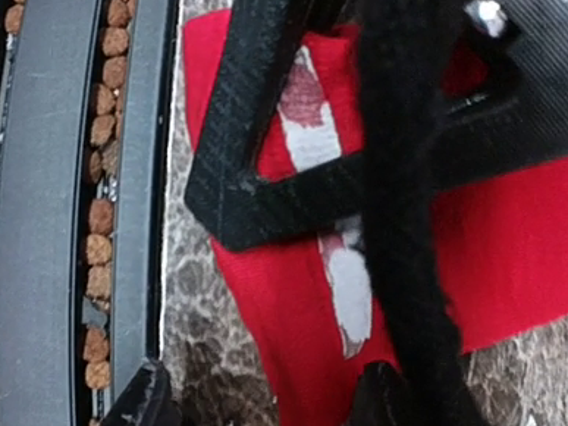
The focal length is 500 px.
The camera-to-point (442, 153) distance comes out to 2.7 in.
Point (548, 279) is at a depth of 4.5 in.
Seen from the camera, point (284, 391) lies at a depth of 3.9 in.
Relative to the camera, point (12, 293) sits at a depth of 4.1 in.
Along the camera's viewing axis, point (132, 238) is 4.3 in out.
